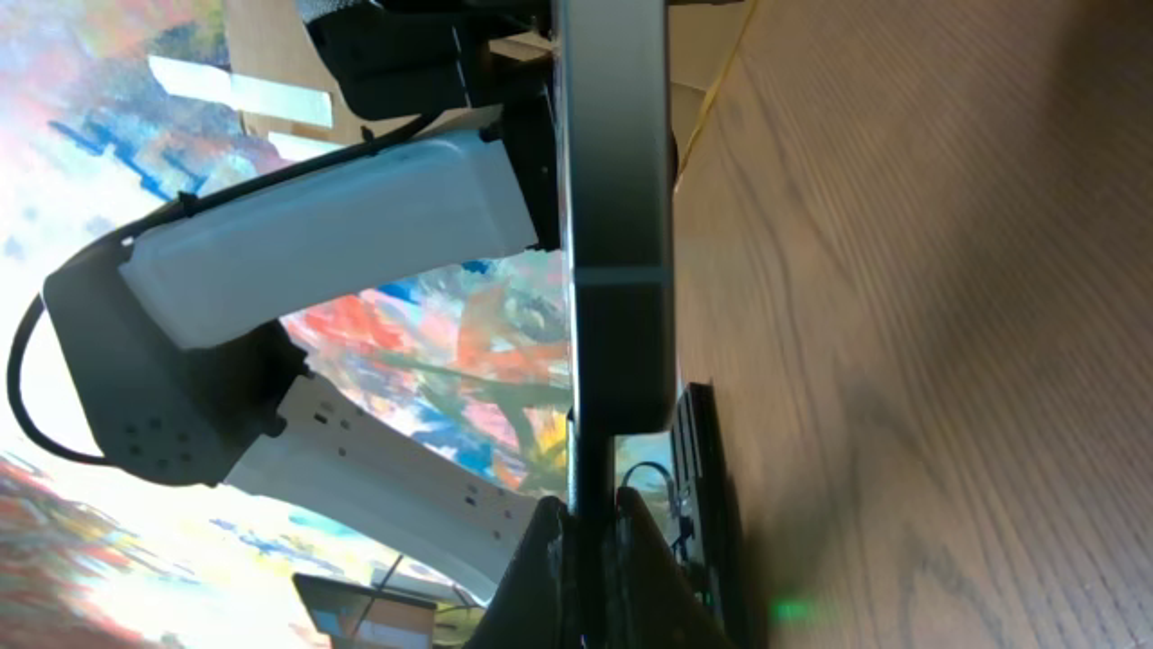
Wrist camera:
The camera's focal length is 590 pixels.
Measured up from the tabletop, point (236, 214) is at 33.8 cm.
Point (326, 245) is 29.6 cm above the tabletop.
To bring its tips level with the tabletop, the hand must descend 20.1 cm.
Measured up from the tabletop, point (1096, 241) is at 0.0 cm.
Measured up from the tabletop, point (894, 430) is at 0.0 cm.
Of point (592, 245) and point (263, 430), point (263, 430) is higher.
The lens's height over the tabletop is 22.0 cm.
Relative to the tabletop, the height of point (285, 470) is 31.3 cm.
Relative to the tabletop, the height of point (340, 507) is 28.4 cm.
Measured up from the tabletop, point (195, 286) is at 35.3 cm.
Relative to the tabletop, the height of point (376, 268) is 27.4 cm.
